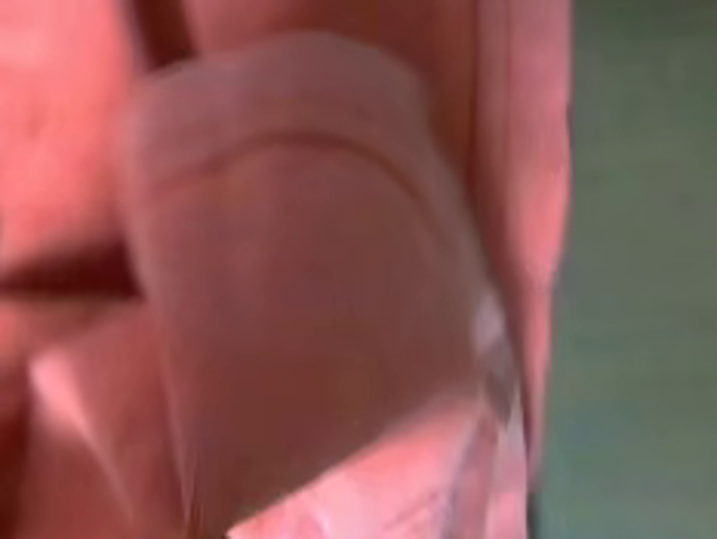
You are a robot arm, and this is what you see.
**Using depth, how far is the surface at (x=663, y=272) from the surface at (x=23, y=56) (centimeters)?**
~13.3 centimetres

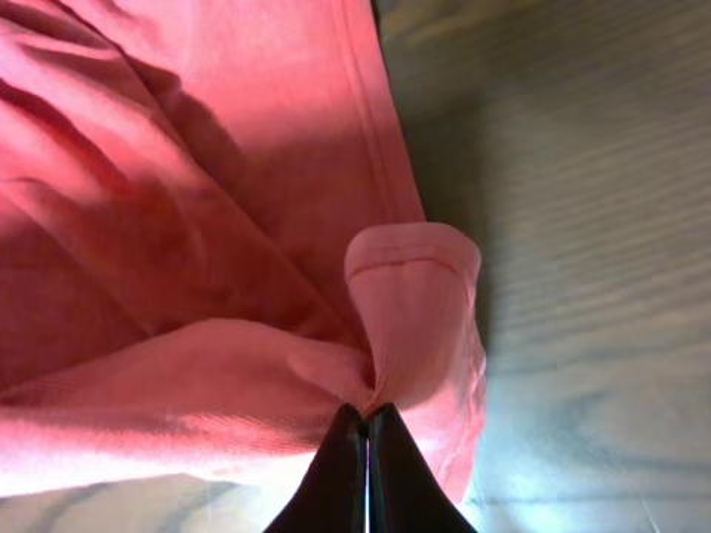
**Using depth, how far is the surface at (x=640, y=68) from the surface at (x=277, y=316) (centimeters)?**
~19.8 centimetres

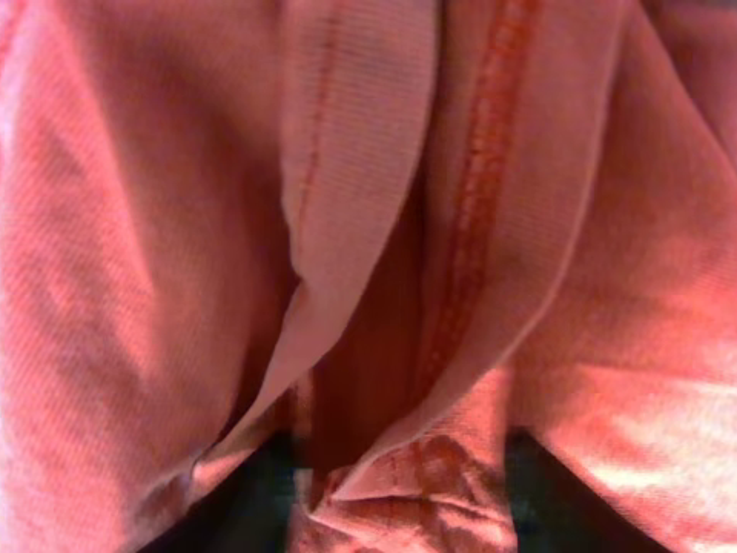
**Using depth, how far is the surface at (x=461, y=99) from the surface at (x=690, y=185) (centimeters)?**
~4.0 centimetres

